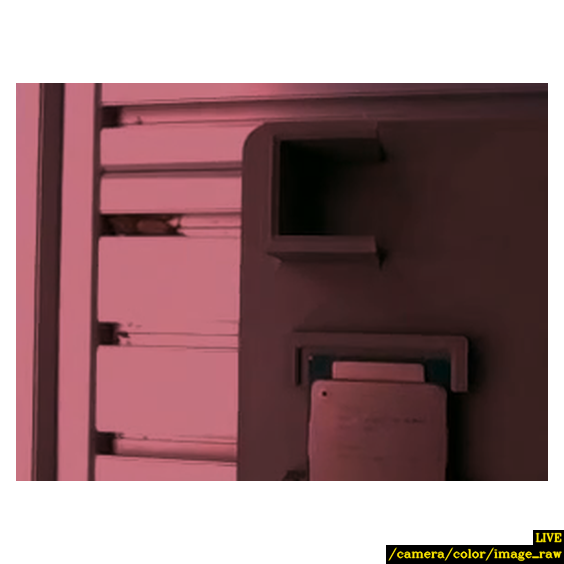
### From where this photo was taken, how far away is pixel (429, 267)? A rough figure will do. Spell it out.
Twenty-three centimetres

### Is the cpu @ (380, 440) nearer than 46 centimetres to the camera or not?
Yes

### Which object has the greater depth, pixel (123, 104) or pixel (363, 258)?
Pixel (123, 104)

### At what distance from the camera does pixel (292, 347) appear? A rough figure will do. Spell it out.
Twenty-three centimetres

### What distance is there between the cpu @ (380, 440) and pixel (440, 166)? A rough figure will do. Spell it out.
Nine centimetres

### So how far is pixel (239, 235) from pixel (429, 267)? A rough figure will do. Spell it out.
Seven centimetres

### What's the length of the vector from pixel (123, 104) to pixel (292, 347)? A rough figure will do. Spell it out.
Eleven centimetres

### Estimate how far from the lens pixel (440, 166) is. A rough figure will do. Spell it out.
Twenty-three centimetres

